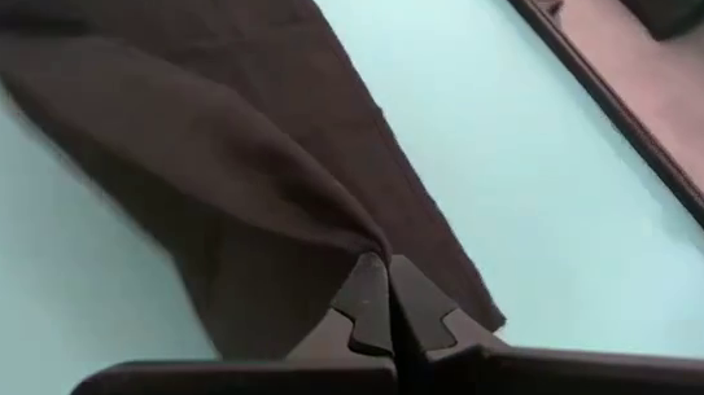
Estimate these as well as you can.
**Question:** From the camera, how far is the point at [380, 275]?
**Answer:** Depth: 3.6 in.

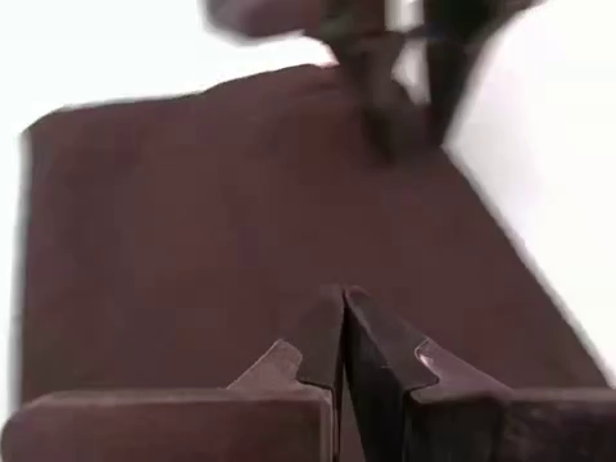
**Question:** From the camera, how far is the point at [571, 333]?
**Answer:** Depth: 7.3 in.

